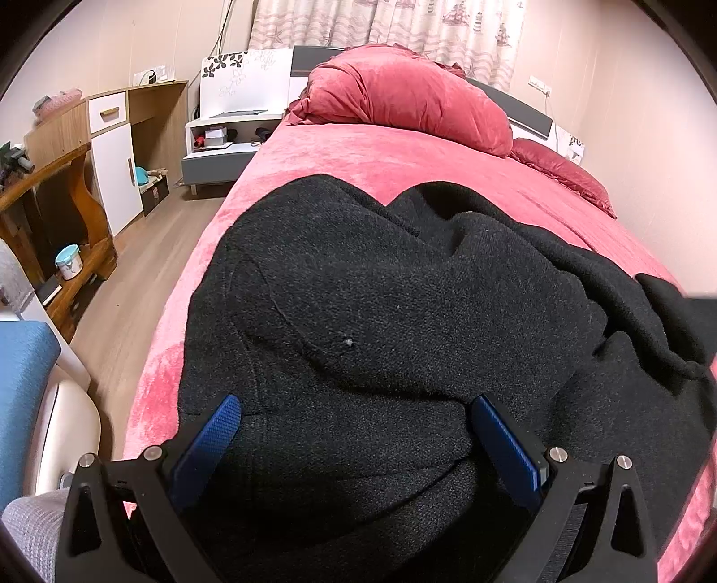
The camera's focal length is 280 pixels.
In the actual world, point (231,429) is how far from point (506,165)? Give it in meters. 1.023 meters
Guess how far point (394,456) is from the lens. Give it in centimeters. 8.8 centimeters
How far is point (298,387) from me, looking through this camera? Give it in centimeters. 10.2 centimeters
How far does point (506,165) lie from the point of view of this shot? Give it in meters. 0.748 meters
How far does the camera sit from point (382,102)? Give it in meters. 0.728 meters
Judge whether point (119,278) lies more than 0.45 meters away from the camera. yes
